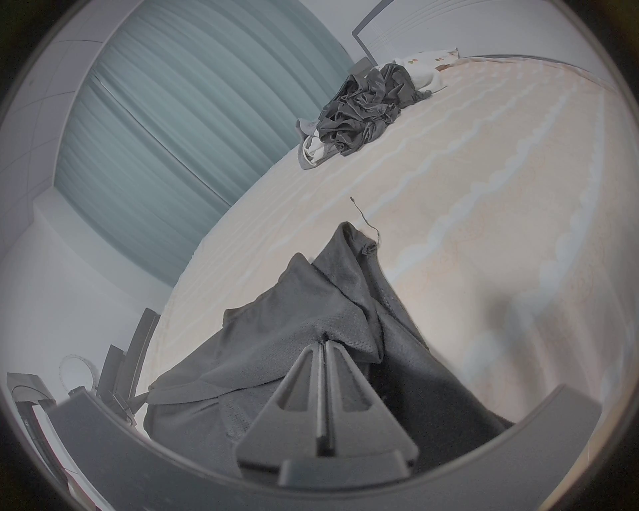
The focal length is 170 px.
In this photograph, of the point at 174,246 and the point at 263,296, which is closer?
the point at 263,296

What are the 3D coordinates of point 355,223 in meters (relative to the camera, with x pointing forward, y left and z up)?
(0.176, -0.038, 0.034)

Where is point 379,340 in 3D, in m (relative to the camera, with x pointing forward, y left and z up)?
(0.090, -0.035, -0.048)

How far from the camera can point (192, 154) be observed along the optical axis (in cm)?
118.3

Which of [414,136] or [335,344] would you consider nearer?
[335,344]

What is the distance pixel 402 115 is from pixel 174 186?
191.2cm

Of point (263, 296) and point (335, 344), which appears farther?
point (263, 296)

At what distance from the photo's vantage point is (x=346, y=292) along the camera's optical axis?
11.8 centimetres

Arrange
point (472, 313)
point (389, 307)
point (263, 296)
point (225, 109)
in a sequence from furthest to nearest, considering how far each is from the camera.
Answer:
point (225, 109), point (263, 296), point (389, 307), point (472, 313)

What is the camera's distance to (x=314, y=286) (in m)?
0.143

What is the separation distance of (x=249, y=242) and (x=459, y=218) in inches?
14.02

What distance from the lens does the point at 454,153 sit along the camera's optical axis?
13.9cm

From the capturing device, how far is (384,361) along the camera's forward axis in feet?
0.280

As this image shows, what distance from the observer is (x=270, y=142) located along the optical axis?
1.293m

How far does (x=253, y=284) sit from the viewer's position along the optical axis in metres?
0.232

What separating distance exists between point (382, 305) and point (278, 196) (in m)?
0.415

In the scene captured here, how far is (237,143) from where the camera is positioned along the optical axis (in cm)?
123.3

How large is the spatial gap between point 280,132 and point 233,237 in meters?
1.245

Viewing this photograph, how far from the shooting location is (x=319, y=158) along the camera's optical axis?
1.240ft

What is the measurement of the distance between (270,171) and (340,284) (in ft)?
3.632

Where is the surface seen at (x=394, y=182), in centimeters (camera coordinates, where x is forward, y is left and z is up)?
(17.5, -8.4, 8.1)

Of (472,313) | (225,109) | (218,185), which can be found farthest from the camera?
(218,185)

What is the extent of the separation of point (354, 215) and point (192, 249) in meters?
2.196
